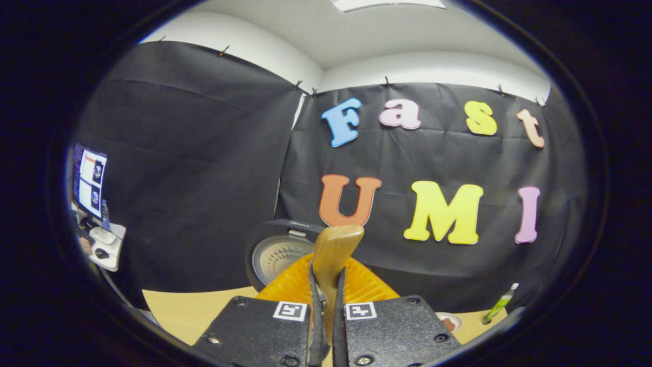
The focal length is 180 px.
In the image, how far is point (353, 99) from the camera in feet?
3.324

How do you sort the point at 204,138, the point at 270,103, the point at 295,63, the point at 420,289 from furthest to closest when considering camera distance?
the point at 295,63
the point at 270,103
the point at 204,138
the point at 420,289

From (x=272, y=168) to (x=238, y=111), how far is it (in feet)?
1.614

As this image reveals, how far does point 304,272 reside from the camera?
0.354 feet

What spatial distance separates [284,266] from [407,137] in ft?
2.854

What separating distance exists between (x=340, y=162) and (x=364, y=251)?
1.803ft

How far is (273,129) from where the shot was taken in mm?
1013

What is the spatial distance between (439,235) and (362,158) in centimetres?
59.0

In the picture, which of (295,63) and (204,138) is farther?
(295,63)

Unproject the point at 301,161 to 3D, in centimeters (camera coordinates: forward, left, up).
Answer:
(104.0, 15.2, 15.6)

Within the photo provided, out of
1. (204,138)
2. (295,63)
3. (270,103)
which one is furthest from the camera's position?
(295,63)

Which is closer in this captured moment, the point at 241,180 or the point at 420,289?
the point at 420,289

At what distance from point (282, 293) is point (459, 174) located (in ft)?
2.909

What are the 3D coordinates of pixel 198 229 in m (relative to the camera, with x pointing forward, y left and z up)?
(0.725, 0.704, -0.285)

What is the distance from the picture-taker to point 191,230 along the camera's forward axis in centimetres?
69.2

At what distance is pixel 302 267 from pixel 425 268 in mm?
754

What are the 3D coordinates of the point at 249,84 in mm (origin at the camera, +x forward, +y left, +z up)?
(935, 533, 798)

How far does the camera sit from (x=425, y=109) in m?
0.796

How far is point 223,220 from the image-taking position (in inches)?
33.77

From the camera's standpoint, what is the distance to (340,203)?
0.876 meters

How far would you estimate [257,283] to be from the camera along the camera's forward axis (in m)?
0.261

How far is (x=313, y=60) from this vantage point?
1.682 metres

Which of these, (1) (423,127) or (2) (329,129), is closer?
(1) (423,127)
